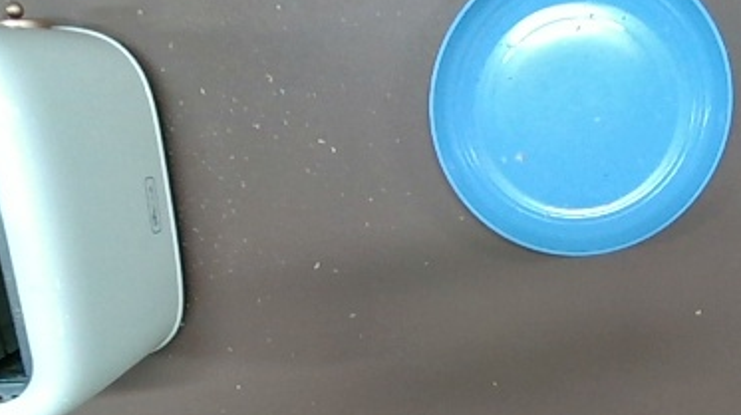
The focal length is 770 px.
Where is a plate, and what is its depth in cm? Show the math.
Position in the image: (583, 72)
Edges: (430, 102), (732, 102)
Span in pixels = 732 - 430 = 302 px
Real span ≈ 19.9 cm
Distance from the camera = focal length * real span / span in pixels = 770 * 19.9 / 302 = 50.7 cm
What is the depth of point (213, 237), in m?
0.562
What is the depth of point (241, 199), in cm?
55.3
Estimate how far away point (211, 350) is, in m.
0.588
